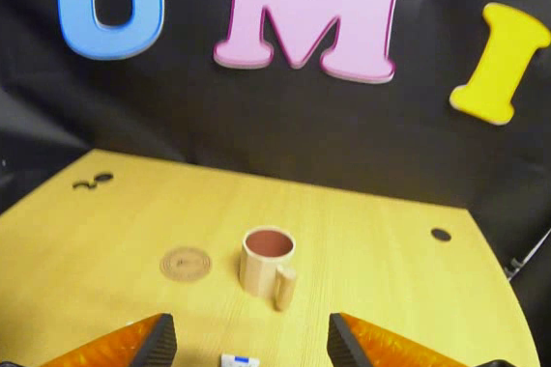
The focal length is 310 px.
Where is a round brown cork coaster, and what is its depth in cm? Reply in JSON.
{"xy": [186, 264], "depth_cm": 51.8}
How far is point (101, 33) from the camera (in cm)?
56.3
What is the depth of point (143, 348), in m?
0.102
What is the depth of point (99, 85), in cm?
66.2
